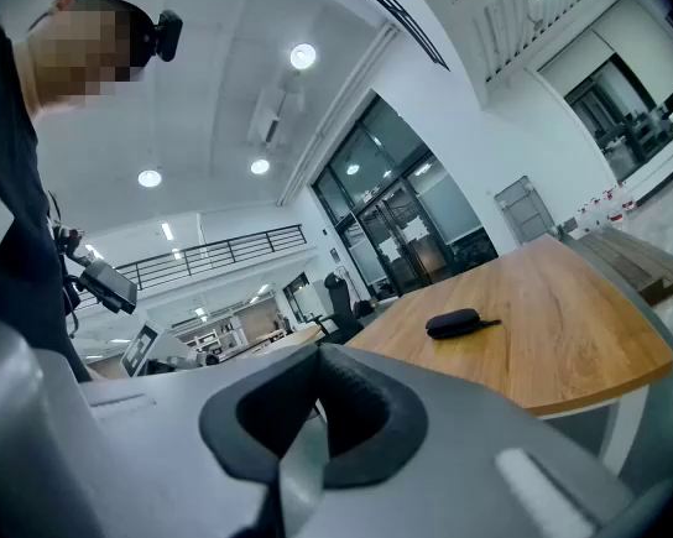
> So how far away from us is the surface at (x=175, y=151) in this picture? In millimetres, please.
2834
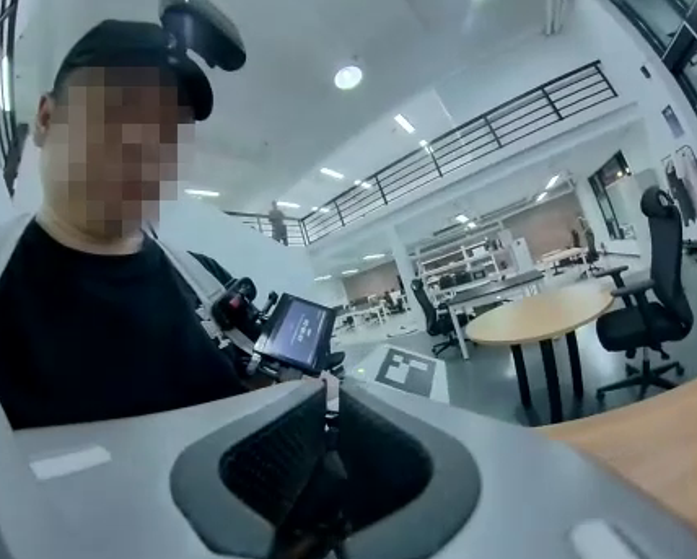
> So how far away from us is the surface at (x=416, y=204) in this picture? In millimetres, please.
4636
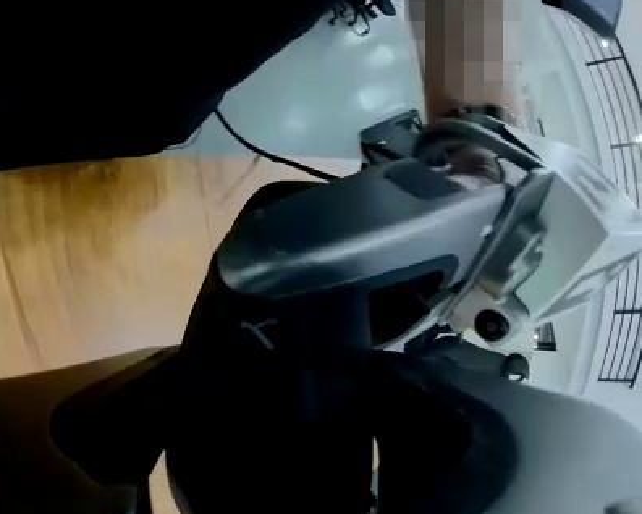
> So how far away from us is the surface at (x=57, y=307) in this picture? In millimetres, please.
172
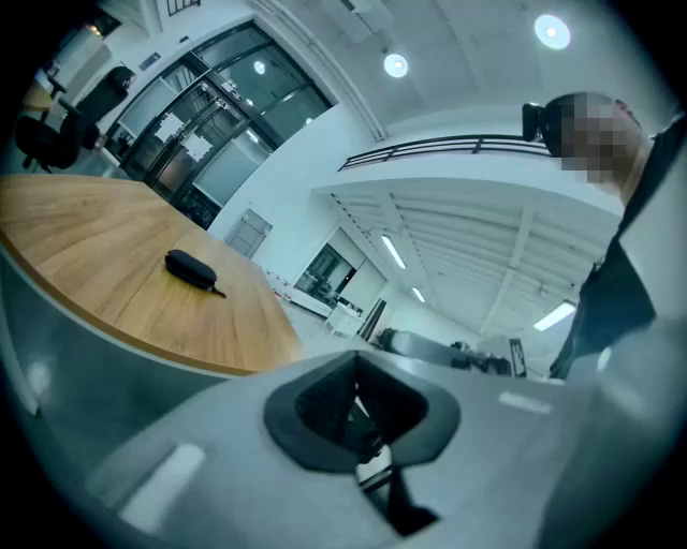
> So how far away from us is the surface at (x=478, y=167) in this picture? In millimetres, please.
1088
